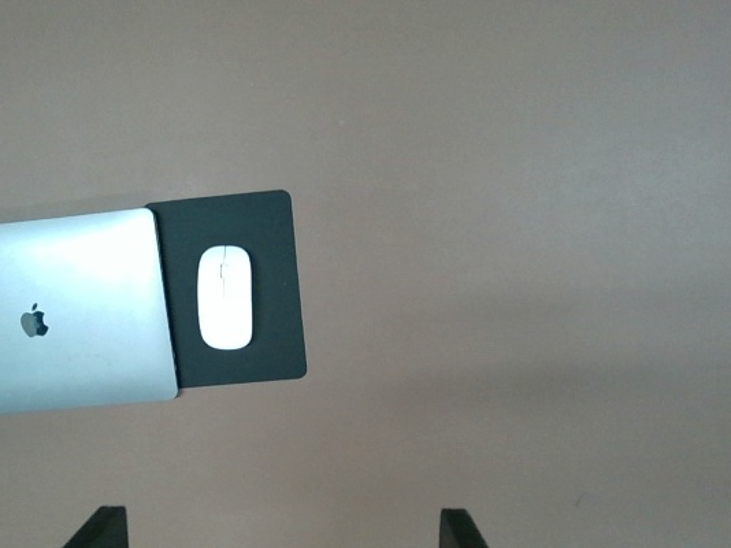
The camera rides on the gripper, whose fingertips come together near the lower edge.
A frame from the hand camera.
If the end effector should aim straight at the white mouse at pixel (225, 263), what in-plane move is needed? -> Left: 9 cm and up: 10 cm
